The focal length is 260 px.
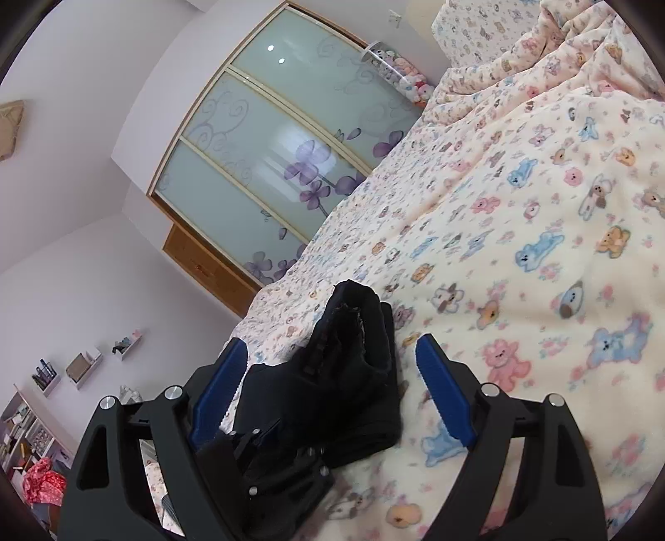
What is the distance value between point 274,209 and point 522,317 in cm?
237.9

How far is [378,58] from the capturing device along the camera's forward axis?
1.423m

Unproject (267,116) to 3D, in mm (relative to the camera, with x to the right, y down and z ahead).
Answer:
(-584, -1390, 1958)

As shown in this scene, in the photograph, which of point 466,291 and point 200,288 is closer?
point 466,291

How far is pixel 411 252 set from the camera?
1.277 ft

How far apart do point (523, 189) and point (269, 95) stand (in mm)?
2350

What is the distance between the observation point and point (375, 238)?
545 mm

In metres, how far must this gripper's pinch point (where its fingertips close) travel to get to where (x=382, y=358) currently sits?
0.119

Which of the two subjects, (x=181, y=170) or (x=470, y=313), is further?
(x=181, y=170)

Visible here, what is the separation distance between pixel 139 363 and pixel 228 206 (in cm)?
197.4

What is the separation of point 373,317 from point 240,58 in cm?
267.6

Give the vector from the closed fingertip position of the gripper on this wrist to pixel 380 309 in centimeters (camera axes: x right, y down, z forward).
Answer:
(5.3, 0.7, 15.5)

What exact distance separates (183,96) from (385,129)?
2.066 m

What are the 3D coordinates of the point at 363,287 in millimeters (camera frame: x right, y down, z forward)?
(37, 20, 308)

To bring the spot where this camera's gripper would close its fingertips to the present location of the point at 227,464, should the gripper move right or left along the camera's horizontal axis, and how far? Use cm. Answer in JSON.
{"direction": "left", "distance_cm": 6.0}

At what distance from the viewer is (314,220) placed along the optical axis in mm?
2349

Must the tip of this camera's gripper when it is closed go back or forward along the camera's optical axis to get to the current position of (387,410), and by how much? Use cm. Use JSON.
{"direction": "forward", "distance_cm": 6.1}

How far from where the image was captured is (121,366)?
6.126 ft

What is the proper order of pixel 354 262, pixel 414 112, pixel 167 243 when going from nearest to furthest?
pixel 354 262 → pixel 414 112 → pixel 167 243

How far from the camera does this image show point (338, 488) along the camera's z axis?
17.0 cm

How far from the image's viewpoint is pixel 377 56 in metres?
1.414

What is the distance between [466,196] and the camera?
0.333 metres

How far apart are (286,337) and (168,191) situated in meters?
2.635

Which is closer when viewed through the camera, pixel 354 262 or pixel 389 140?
pixel 354 262

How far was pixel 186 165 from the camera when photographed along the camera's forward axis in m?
2.201

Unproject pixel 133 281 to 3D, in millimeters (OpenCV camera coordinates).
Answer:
(-2611, 141, 2618)

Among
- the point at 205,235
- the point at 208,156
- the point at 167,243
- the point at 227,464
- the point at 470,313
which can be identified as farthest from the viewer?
the point at 167,243
